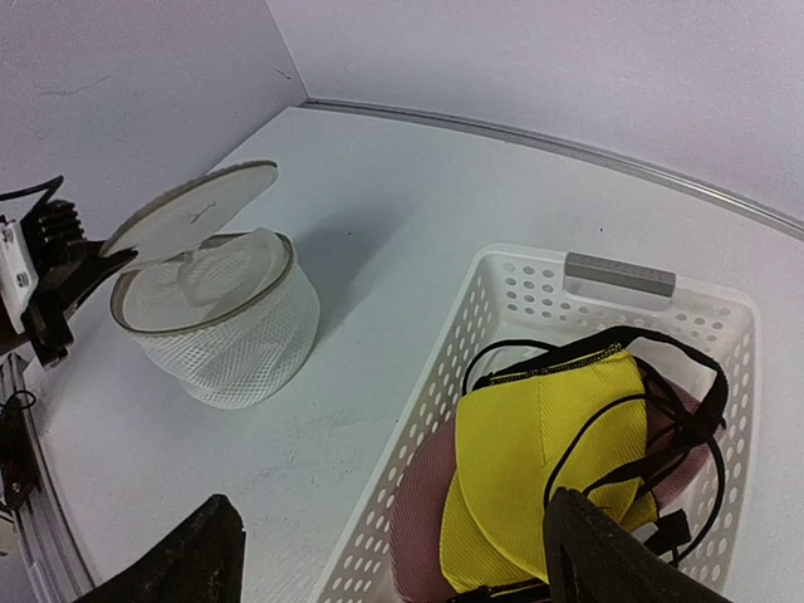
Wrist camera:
To place the round lid located at (191, 212) at the white basket located at (511, 295), which direction across the image would it travel, left or right? Format: JSON
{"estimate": "right"}
Quick one: down or up in the image to get the gripper clear of the round lid located at (191, 212)? Format: JSON
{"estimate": "down"}
